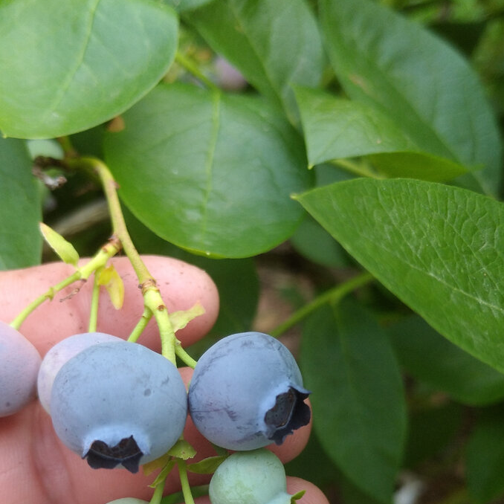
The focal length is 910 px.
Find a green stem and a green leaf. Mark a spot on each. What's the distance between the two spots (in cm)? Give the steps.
Green stem: at (131, 253), depth: about 15.0 cm
Green leaf: at (412, 82), depth: about 19.0 cm
Difference across the image: about 6.7 cm
Depth difference = 19.0 - 15.0 = 4.0 cm
Total distance = sqrt(difference across the image^2 + depth difference^2) = sqrt(6.7^2 + 4.0^2) = 7.8 cm
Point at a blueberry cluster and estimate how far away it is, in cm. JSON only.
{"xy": [140, 432], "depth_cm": 12.4}
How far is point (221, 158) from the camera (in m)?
0.161
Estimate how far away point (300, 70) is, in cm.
18.5
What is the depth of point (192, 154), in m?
0.161
